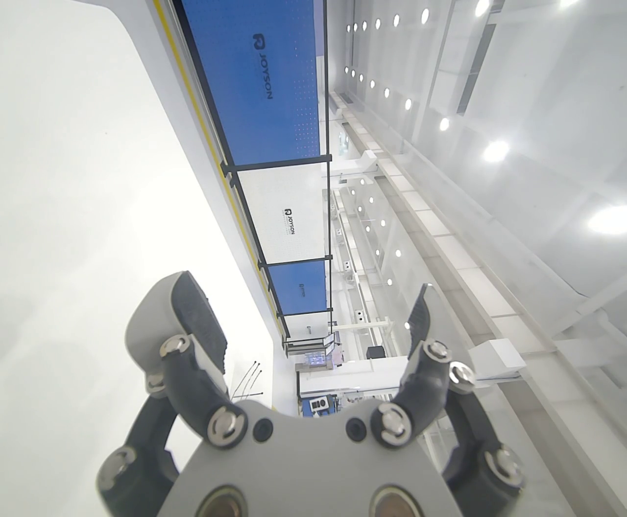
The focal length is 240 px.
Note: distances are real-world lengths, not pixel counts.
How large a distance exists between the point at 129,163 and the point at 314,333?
3917mm

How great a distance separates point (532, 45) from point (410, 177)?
2.557 meters

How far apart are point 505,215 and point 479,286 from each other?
3.465ft

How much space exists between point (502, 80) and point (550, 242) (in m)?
1.909

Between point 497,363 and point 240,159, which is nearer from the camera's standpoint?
point 240,159

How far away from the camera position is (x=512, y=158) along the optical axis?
2522 millimetres

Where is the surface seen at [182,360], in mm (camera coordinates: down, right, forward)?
(30, -43, 75)

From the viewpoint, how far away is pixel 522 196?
251.4 centimetres

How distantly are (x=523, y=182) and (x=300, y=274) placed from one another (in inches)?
111.14

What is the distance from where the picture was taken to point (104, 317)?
0.228m

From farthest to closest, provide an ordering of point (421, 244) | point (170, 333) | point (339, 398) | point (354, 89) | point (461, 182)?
1. point (354, 89)
2. point (421, 244)
3. point (339, 398)
4. point (461, 182)
5. point (170, 333)

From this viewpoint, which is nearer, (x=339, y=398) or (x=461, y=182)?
(x=461, y=182)

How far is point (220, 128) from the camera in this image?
6.605ft

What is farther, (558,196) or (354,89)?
(354,89)

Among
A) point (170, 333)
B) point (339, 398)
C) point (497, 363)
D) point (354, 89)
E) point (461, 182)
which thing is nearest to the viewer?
point (170, 333)

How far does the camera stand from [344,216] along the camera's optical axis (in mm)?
6312

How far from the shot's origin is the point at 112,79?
26.8 centimetres

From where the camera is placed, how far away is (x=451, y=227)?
12.279ft

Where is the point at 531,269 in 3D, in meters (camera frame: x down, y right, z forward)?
(-0.057, 2.705, 2.631)

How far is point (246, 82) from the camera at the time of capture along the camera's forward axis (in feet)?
5.870

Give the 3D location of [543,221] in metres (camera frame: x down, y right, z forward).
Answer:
(-0.577, 2.575, 2.356)

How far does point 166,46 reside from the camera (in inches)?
55.41

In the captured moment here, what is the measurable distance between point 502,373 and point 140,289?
12.225ft
